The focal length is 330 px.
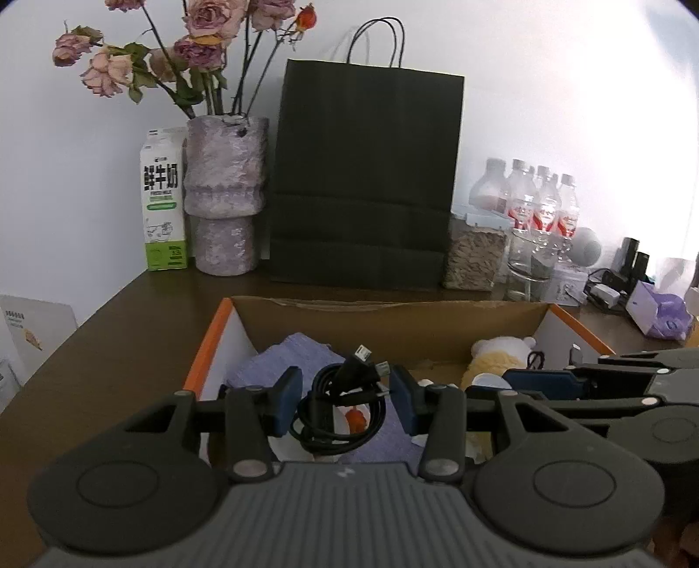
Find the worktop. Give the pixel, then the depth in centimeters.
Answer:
(131,331), 31.8 centimeters

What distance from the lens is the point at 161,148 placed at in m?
0.408

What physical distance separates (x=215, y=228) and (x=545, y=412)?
46.7cm

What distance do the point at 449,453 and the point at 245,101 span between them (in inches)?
21.81

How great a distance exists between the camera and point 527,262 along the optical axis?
1.647 feet

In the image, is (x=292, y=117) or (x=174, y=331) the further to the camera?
(x=292, y=117)

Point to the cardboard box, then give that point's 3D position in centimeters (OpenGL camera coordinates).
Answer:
(384, 322), at (3.3, -2.6, -28.6)

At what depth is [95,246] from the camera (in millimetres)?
556

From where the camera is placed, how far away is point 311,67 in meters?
0.370

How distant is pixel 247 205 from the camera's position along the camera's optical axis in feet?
1.444

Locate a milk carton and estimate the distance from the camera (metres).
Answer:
(164, 200), 0.439 metres

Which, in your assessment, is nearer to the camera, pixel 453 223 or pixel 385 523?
pixel 385 523

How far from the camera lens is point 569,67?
423 millimetres

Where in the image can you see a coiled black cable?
(338, 409)

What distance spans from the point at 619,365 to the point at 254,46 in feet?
1.607

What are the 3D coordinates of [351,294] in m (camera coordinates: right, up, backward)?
(0.006, -0.002, -0.465)

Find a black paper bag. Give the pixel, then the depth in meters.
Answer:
(365,179), 0.426 meters

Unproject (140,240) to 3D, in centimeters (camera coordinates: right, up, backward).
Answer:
(-41.7, 10.5, -55.8)

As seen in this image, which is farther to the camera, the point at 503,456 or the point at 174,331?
the point at 174,331

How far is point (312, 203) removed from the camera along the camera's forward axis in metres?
0.437

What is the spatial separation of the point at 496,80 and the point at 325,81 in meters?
0.323

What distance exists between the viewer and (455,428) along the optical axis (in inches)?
2.91
